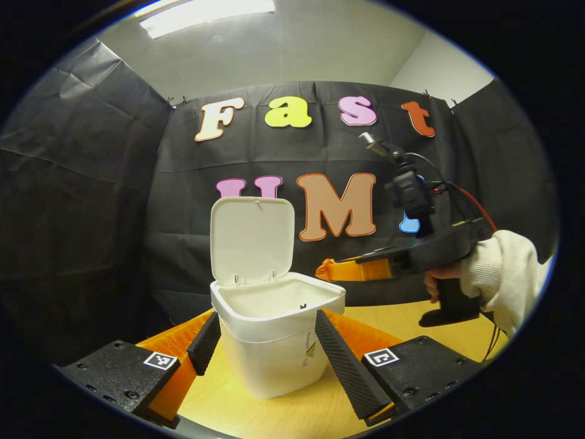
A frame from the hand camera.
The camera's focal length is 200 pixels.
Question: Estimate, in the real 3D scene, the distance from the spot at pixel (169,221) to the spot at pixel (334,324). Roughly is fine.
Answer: 92 cm.

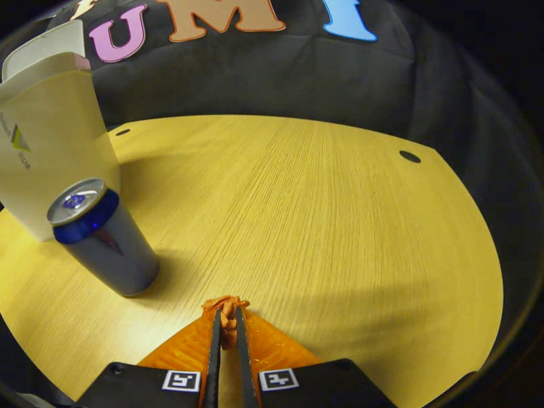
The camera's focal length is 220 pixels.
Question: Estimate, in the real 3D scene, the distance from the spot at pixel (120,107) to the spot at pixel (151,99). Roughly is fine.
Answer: 16 cm.

